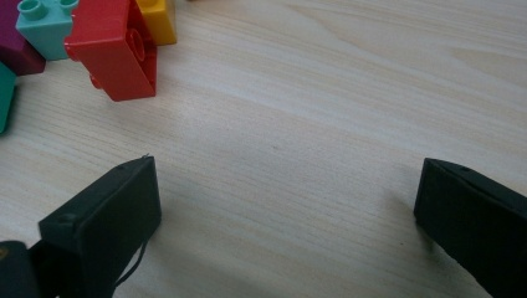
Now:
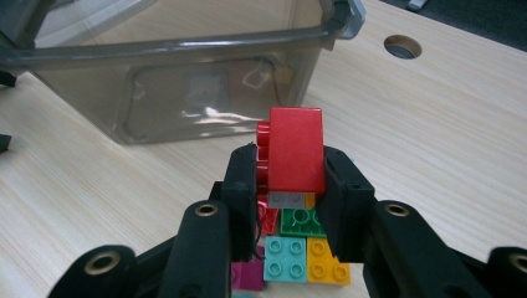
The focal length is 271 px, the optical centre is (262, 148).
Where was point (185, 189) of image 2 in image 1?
out of view
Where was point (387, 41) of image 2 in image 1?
out of view
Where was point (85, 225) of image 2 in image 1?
out of view
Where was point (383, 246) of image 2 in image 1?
on the gripper
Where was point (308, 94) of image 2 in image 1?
out of view
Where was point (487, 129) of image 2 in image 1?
out of view
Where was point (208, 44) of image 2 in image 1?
out of view
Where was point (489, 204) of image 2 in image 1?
out of view
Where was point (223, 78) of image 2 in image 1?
out of view
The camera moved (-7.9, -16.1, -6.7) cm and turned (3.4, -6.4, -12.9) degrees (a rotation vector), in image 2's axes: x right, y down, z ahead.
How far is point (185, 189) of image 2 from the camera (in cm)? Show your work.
In image 1: out of view, so can't triangulate
Estimated depth: about 25.2 cm
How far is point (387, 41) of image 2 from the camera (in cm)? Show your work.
In image 1: out of view, so can't triangulate
Estimated depth: about 37.5 cm
